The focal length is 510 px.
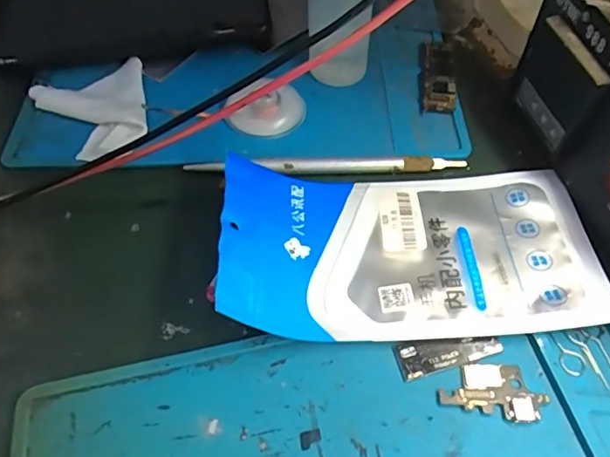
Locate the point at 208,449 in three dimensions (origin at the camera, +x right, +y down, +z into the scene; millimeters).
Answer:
(-36, 83, 194)

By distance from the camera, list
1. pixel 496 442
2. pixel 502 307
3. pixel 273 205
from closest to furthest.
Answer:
pixel 496 442 < pixel 502 307 < pixel 273 205

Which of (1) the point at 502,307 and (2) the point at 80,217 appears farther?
(2) the point at 80,217

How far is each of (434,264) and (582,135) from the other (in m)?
0.089

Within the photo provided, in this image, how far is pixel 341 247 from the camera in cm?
23.7

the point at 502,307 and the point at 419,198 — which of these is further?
the point at 419,198

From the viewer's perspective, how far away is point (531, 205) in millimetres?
246

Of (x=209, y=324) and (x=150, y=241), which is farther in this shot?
(x=150, y=241)

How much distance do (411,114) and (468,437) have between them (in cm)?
17.4

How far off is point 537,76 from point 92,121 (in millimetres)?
234

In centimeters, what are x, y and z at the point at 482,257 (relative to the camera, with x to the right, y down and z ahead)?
(8.1, 1.3, 23.1)

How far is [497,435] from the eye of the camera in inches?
7.55

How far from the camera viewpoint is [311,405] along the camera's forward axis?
20.2cm

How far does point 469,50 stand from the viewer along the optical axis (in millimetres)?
320

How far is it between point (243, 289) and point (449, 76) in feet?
0.598

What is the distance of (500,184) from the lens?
0.256 meters

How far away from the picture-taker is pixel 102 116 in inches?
11.32

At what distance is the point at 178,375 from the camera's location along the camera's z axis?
0.691ft

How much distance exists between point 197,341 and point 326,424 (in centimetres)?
6.4

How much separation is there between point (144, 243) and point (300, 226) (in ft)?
0.250

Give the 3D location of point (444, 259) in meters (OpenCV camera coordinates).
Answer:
(0.064, 0.014, 0.230)

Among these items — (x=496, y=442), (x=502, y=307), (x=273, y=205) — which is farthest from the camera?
(x=273, y=205)

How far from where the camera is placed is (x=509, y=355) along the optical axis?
0.682ft
